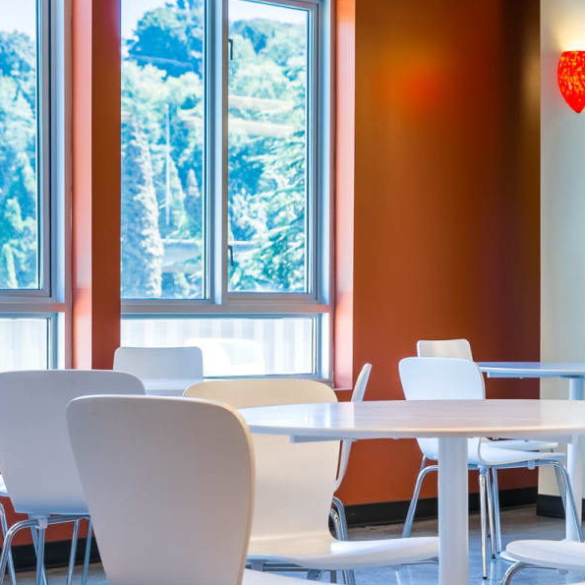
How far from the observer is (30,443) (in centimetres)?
363

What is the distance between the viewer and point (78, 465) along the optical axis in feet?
7.31

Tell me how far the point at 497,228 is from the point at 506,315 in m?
0.46

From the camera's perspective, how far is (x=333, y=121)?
6.41m

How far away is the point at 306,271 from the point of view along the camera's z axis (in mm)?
6441

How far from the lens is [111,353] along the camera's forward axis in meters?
5.46

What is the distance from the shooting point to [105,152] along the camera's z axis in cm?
545

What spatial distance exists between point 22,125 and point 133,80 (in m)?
0.58

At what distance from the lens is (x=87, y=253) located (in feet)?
17.8

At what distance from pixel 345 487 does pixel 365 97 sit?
186 centimetres

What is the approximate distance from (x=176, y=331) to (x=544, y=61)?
2320 millimetres

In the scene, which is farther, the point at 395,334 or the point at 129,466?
the point at 395,334

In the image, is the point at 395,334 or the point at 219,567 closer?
the point at 219,567

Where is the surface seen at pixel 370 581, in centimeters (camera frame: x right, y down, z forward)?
(28, 106, 484)

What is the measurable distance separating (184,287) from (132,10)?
4.02 feet

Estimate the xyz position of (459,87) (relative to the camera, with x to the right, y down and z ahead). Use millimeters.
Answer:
(851, -1047, 6765)

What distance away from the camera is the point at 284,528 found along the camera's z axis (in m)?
3.03

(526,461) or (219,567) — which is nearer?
(219,567)

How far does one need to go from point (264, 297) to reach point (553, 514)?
5.96ft

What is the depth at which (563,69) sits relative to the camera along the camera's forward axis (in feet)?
21.2

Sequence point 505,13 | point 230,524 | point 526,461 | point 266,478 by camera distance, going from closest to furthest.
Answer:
point 230,524
point 266,478
point 526,461
point 505,13

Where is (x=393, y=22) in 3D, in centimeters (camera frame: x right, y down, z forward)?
(49, -132, 648)

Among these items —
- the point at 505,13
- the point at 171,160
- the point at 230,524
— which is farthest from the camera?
the point at 505,13
